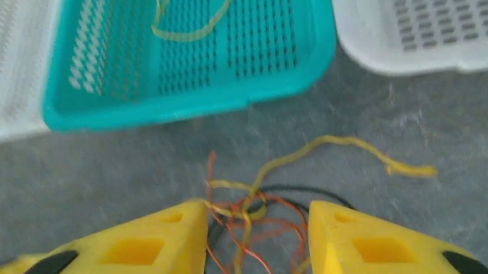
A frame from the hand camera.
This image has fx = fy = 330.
If this photo were rotated 180 degrees, which side would the white basket at pixel 405,22 be on, left or right?
Options: right | left
=> left
If every pixel's x were replaced by width minus x, which side would the teal basket at pixel 119,77 land on, left or right?
Options: right | left
=> right
